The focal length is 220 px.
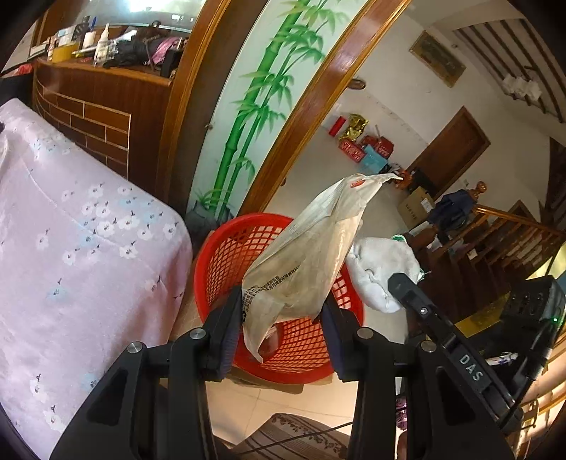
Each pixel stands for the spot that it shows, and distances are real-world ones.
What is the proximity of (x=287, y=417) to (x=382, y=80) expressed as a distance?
4155 millimetres

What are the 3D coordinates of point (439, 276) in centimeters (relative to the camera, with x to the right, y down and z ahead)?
(169.2, 43.9, 184.8)

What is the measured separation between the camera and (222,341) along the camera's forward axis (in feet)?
0.227

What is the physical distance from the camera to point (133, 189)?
24.5cm

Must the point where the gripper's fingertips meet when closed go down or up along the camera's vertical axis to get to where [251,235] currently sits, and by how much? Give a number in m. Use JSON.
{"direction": "up", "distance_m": 0.036}

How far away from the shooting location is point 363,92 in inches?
115.77

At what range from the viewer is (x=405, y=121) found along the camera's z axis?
3.010 meters

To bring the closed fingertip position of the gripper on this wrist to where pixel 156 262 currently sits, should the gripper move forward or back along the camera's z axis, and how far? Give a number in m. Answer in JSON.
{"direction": "forward", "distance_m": 0.083}

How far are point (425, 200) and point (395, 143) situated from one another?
145.2 cm

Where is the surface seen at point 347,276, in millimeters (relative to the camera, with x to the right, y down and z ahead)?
(91, 56, 290)

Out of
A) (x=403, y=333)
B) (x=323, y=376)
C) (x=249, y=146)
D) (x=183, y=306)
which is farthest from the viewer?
(x=403, y=333)

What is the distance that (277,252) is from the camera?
101mm

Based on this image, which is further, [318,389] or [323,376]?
[318,389]

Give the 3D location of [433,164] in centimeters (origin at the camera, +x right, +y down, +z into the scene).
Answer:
(290.6, -137.8, 326.7)

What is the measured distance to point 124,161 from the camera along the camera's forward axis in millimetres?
470

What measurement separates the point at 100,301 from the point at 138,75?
450mm

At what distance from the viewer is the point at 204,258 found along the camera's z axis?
210 millimetres

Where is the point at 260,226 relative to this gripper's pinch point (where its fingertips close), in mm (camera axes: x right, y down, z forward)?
(-28, -47, 160)

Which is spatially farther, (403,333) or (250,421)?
(403,333)

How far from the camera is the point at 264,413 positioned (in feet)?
2.365

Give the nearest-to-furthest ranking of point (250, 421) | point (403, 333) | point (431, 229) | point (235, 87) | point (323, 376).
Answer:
1. point (323, 376)
2. point (235, 87)
3. point (250, 421)
4. point (403, 333)
5. point (431, 229)

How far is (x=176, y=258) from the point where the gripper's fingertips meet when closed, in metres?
0.169

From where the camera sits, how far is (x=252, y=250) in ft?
1.010

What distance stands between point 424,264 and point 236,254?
7.773 ft

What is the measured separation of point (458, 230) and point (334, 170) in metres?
1.734

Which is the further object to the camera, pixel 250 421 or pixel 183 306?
pixel 250 421

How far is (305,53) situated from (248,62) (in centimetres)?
13.1
